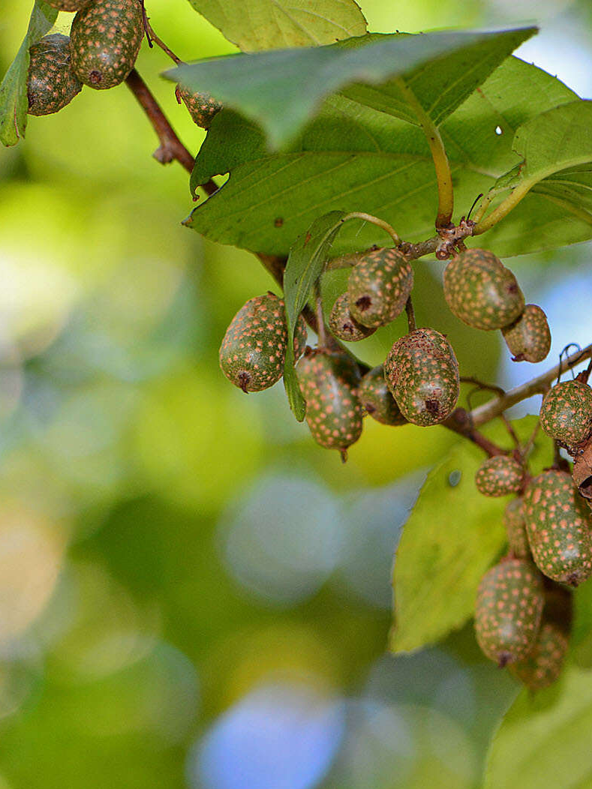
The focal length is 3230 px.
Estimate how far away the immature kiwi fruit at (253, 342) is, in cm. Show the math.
Opposite edges: (254, 296), (254, 392)
True size ≈ 2.0 cm
Size in pixels = 392 - 296 = 96 px
Distance from the camera = focal length * true size / size in pixels = 3230 * 2.0 / 96 = 67.3 cm
